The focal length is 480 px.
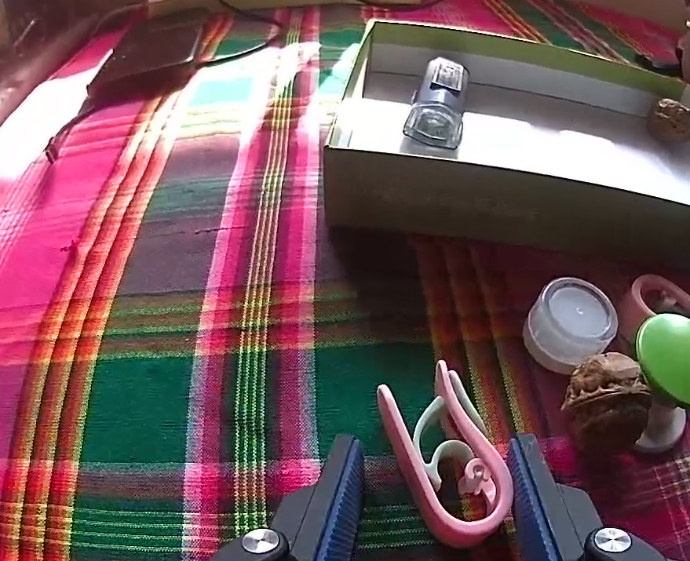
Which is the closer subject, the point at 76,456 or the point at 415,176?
the point at 76,456

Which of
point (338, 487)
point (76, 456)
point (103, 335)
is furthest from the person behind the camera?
point (103, 335)

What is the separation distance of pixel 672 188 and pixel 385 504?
0.22 meters

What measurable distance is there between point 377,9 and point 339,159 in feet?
1.00

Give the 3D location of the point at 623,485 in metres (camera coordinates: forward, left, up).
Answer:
(0.115, -0.080, -0.060)

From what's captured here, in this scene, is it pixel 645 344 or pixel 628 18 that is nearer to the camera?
pixel 645 344

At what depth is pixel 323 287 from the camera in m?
0.17

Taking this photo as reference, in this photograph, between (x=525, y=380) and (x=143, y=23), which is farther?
(x=143, y=23)

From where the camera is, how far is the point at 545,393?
0.14 meters

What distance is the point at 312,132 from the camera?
0.773ft

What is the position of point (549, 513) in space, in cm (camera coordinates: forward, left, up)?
(7.7, -3.7, -4.4)

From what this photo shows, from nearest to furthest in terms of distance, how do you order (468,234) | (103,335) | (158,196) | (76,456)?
(76,456) < (103,335) < (468,234) < (158,196)

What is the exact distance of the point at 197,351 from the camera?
0.15 m

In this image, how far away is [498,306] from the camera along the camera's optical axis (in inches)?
6.32

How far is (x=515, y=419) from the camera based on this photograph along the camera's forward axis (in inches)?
5.22

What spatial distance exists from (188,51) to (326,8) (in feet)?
0.52

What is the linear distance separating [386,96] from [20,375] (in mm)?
222

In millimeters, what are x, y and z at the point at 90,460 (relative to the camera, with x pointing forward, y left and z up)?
(126, 80, -51)

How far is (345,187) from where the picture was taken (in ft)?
0.55

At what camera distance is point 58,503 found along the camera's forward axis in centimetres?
11.6

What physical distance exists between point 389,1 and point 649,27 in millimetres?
352

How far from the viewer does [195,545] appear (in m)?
0.11

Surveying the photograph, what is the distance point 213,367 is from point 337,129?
0.10 meters
